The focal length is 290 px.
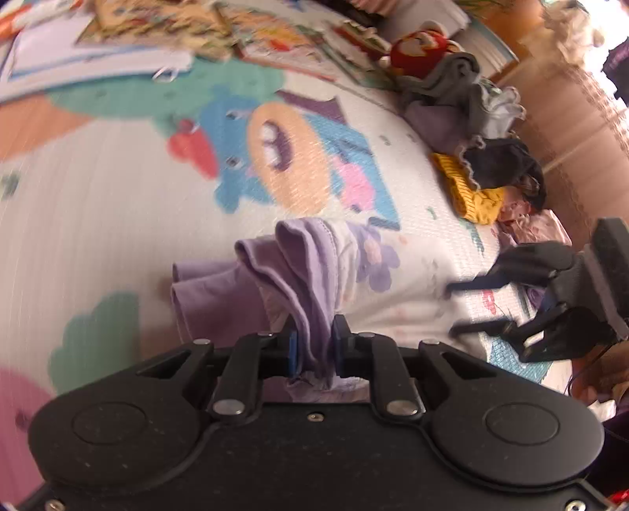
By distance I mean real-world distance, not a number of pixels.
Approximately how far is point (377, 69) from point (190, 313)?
0.730 metres

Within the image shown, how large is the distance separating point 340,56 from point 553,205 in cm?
146.4

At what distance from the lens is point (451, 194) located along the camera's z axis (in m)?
0.500

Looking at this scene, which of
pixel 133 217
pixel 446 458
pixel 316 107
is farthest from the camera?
pixel 316 107

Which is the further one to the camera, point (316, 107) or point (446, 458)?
point (316, 107)

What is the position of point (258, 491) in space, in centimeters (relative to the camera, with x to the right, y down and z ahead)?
(-1.0, 4.0, 3.7)

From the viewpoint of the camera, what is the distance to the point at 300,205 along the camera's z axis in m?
0.275

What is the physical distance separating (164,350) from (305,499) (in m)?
0.155

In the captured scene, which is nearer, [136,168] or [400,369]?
[400,369]

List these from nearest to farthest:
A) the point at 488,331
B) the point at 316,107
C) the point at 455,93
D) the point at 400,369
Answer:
1. the point at 400,369
2. the point at 488,331
3. the point at 316,107
4. the point at 455,93

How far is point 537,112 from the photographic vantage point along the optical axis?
4.045 feet

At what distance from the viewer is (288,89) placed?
14.27 inches

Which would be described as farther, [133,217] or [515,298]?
[515,298]

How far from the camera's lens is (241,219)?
233mm

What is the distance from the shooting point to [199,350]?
84 millimetres

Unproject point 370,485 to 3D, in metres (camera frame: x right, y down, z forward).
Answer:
(0.010, 0.040, 0.038)

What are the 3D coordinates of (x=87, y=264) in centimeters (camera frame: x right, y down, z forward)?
(-15.0, 0.7, 15.0)

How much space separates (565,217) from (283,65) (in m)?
1.617

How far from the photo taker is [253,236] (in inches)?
9.11

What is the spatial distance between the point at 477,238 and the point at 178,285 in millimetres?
512

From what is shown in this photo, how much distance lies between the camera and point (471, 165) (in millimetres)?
502

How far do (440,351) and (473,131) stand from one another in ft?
1.915

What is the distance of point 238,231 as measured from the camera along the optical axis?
0.741 ft
